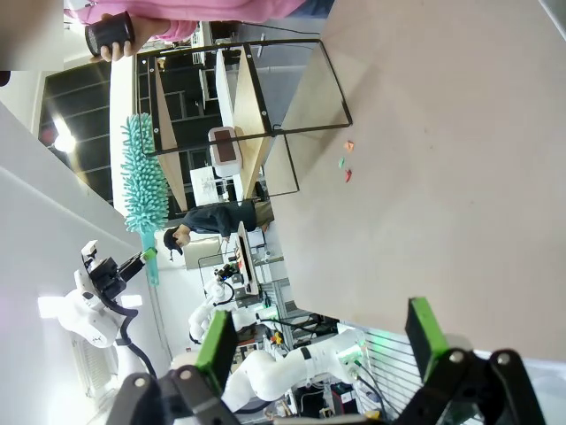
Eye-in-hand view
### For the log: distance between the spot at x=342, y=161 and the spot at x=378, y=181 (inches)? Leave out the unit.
5.1

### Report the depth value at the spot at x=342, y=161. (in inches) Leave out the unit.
24.0

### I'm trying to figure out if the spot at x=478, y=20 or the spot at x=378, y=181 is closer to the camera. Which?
spot at x=478, y=20

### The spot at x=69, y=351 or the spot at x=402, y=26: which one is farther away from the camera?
spot at x=69, y=351

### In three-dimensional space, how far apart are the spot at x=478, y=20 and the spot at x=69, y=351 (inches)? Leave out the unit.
120.3

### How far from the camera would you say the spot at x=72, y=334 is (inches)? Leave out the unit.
88.6

